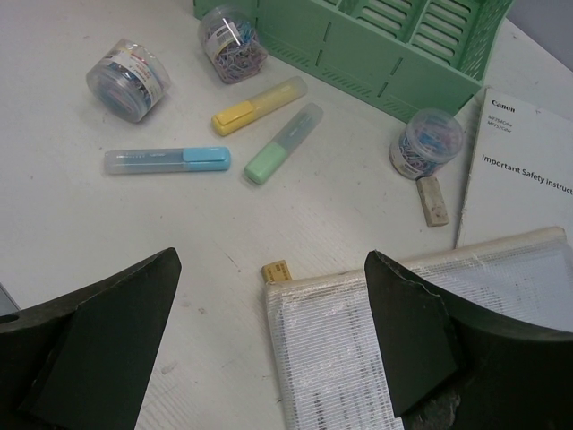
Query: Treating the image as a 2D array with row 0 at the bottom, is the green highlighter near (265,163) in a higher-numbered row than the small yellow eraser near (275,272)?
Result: yes
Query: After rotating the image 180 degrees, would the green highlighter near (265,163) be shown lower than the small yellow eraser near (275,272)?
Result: yes
